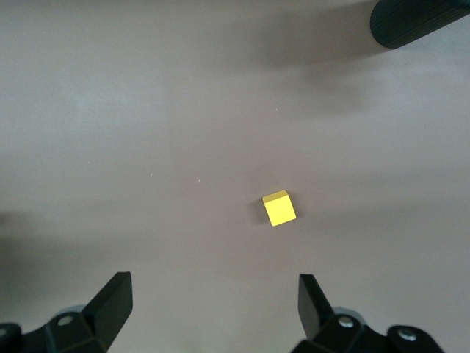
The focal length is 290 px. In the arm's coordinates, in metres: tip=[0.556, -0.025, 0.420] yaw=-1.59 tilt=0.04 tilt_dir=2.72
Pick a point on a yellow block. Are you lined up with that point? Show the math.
Yellow block: at (280, 209)
Spot straight below the gripper: (232, 175)
Offset right in the picture ≈ 0.091 m
Offset up in the picture ≈ -0.060 m
Picture right, in the arm's axes = (cos(yaw), sin(yaw)) = (cos(-1.59), sin(-1.59)) = (-0.019, -1.000)
Picture up, in the arm's axes = (-sin(yaw), cos(yaw)) = (1.000, -0.019)
Move = offset right × picture right + offset up × picture up = 0.091 × (-0.019, -1.000) + (-0.060) × (1.000, -0.019) = (-0.062, -0.090) m
New position = tip + move = (0.556, -0.025) + (-0.062, -0.090) = (0.494, -0.115) m
Distance to move = √((-0.062)² + (-0.090)²) = 0.109 m
Lined up (within 0.02 m)? 0.109 ≥ 0.02, so no
